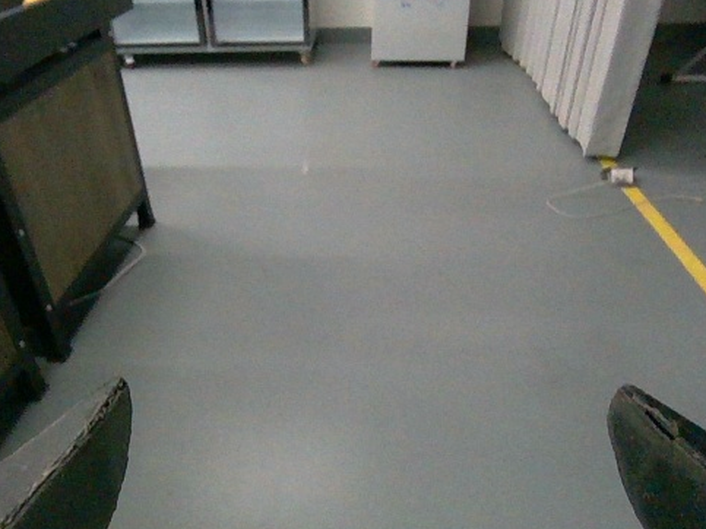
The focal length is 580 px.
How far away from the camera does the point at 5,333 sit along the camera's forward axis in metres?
1.076

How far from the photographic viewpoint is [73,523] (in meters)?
0.078

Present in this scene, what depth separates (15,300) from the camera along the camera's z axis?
1.140 metres

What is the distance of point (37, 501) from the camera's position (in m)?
0.069

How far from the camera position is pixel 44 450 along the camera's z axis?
7.5 cm

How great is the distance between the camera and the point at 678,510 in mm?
85

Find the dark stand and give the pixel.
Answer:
(44, 40)

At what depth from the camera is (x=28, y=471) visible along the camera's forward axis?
0.071 m
